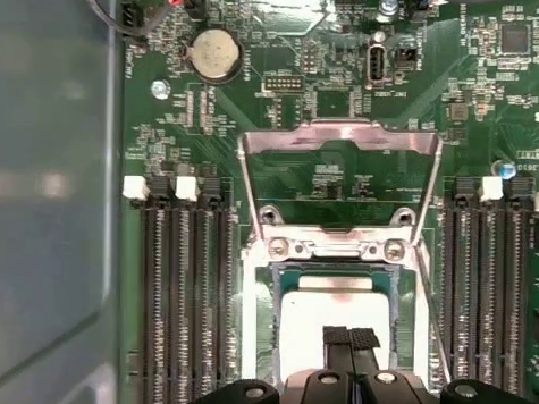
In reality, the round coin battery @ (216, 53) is 2.0 cm wide.
